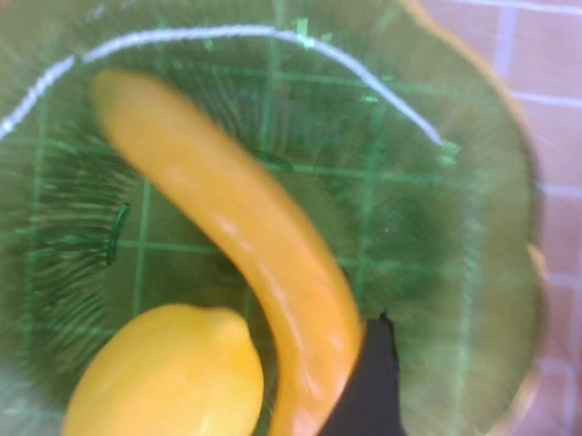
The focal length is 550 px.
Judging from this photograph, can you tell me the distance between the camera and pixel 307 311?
0.179 m

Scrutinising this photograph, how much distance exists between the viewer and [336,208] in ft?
0.755

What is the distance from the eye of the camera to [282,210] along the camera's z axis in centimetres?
18.5

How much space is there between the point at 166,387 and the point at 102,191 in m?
0.098

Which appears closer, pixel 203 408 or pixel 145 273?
pixel 203 408

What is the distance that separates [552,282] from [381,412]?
0.572 feet

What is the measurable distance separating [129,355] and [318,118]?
118 millimetres

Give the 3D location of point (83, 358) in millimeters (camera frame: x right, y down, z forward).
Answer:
(-86, 59, 235)

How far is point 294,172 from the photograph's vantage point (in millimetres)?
231

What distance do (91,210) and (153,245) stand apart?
0.030 metres

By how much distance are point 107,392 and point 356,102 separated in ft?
0.469

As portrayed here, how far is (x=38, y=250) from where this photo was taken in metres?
0.238

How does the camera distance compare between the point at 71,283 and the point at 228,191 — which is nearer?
the point at 228,191

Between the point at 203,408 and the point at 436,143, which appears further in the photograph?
the point at 436,143

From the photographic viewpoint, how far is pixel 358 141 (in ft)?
0.753

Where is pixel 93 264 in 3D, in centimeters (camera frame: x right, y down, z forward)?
(-8.2, 1.9, 23.5)

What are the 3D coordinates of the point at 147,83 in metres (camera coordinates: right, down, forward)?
(-0.051, -0.048, 0.203)

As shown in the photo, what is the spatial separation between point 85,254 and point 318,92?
0.118m

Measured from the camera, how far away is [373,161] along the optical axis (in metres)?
0.229

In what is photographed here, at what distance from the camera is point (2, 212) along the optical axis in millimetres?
239

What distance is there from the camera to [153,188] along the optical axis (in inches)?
9.11
